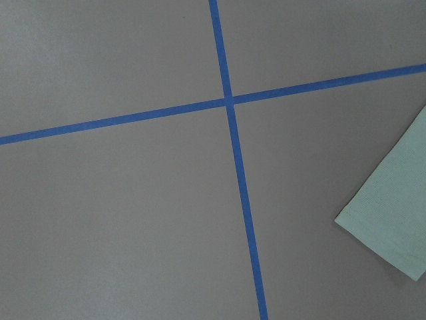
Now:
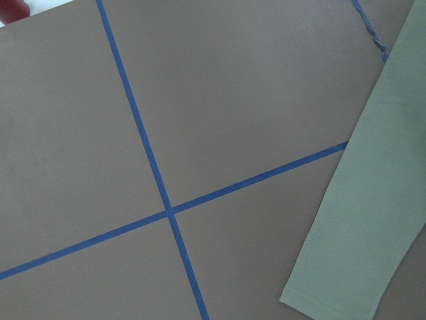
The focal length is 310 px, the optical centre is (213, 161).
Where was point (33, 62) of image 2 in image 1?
out of view
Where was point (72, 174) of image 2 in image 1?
[121, 34]
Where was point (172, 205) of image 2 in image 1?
[233, 94]
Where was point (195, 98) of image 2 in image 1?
out of view
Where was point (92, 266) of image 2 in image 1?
[132, 144]
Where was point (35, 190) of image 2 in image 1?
[75, 45]
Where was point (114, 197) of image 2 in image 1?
[166, 71]
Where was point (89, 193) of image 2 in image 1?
[138, 61]
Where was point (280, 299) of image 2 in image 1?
[336, 220]
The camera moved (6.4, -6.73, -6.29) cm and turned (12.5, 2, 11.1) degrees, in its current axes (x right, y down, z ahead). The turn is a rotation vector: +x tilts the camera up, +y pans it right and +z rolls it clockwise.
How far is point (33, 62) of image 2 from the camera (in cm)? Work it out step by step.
Same point in image 1: out of view, so can't triangulate
Depth by eye ≈ 51.6 cm
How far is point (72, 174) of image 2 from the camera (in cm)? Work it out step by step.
Same point in image 1: (121, 34)
Lens distortion: small
Corrected for the turn = (121, 34) rotated by (-12.5, -2, -11.1) degrees = (99, 126)
Disparity in y = 126 − 174 = -48 px
Pixels from centre = 126 − 161 = -35 px
Depth = (focal length × move down − pixels from centre × move ahead) / disparity = (310 × (-6.73) − (-35) × (-6.29)) / (-48) = (-2086.3 − 220.15) / (-48) = -2306.45 / (-48) = 48.1 cm
